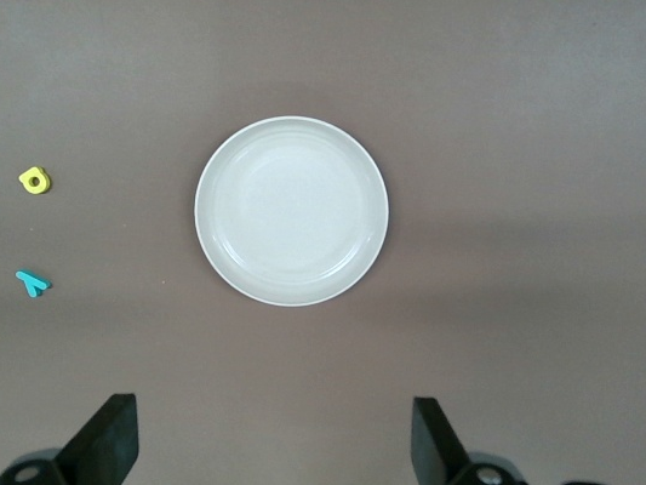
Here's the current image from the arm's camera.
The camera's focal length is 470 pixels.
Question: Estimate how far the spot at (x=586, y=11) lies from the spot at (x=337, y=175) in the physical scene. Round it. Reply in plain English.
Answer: Around 12 inches, point to point.

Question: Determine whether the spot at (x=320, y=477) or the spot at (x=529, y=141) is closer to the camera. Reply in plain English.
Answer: Going with the spot at (x=529, y=141).

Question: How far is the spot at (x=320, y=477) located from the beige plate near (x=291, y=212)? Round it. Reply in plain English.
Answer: Straight line: 13 inches.

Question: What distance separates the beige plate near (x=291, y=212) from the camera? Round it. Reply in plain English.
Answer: Depth: 20 inches.

